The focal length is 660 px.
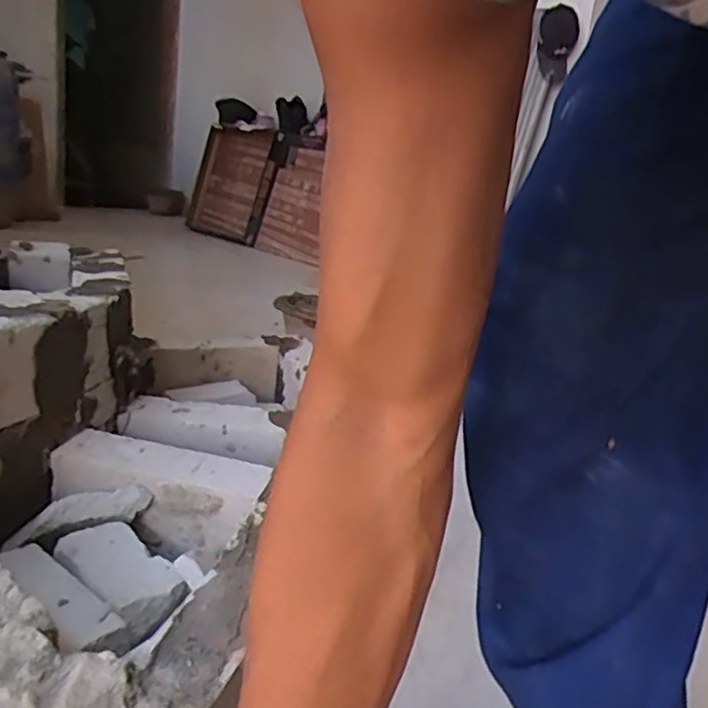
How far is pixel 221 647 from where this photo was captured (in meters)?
0.503

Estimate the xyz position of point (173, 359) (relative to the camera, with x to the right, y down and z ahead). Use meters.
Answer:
(-0.311, 0.009, 1.147)

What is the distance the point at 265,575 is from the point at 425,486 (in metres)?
0.087

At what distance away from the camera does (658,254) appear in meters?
0.414

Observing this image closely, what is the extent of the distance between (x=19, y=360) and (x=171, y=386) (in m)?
0.451

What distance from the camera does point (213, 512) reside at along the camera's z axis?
2.374 ft

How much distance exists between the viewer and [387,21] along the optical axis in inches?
9.10

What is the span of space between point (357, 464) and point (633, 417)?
0.688 feet

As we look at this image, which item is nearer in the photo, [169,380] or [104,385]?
[104,385]

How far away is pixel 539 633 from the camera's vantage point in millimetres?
453

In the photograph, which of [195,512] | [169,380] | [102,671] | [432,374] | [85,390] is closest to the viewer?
[432,374]

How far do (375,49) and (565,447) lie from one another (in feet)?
0.911

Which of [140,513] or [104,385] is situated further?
[104,385]

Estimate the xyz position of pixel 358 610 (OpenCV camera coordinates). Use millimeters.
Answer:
(2, 119, 310)

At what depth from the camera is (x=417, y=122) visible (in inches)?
9.83

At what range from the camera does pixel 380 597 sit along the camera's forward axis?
0.316 meters

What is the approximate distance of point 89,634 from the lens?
57.2 centimetres

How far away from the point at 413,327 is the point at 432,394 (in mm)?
42

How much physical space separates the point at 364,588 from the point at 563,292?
0.212m

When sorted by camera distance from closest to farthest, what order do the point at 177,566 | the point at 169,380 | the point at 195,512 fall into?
the point at 177,566
the point at 195,512
the point at 169,380

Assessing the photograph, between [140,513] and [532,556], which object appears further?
[140,513]

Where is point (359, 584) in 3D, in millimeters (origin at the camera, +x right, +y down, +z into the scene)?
(2, 107, 310)

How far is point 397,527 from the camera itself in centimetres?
32.0
